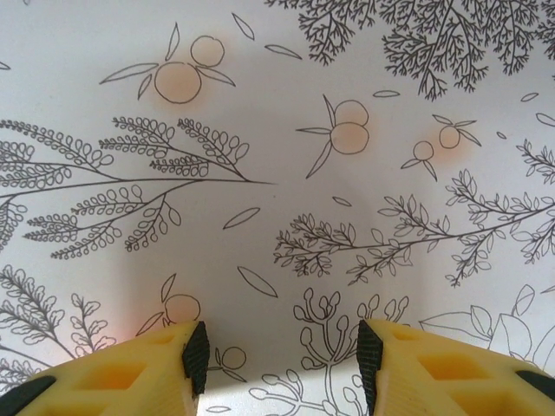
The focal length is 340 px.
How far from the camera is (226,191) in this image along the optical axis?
0.091 meters

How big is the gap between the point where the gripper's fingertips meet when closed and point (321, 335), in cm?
1.2

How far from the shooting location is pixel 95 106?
8.4 centimetres

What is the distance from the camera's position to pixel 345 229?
0.317 ft

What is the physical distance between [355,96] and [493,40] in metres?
0.045

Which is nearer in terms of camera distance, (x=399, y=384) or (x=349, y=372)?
(x=399, y=384)

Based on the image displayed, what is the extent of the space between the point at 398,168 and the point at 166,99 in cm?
6.6

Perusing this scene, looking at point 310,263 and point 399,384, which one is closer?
point 399,384

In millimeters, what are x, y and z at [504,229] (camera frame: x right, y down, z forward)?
(70, 7, 104)

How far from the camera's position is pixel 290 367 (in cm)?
9.8

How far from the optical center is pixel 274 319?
0.096 metres

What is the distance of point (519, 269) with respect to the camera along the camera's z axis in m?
0.106

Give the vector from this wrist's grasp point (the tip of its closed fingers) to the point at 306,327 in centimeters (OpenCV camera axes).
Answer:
(0.6, -0.1, 0.5)

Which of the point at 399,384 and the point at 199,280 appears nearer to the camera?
the point at 399,384

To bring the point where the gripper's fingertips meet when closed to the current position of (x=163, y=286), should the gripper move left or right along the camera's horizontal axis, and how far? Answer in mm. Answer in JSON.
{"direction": "left", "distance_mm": 33}

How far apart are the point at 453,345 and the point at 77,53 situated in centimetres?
11.1

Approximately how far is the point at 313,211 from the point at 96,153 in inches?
2.31

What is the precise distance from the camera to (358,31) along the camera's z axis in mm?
92

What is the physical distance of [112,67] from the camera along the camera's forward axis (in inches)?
3.31

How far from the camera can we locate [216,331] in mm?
94

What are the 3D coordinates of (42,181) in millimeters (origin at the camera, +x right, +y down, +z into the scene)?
(-60, -7, 84)

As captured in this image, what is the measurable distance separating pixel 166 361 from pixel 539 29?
5.28 inches

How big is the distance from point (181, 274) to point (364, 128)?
0.064 meters

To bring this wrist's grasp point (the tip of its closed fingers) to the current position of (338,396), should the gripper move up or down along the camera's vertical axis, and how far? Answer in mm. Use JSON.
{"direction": "down", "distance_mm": 21}

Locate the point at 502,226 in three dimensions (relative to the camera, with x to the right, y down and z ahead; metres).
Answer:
(0.069, 0.006, 0.104)
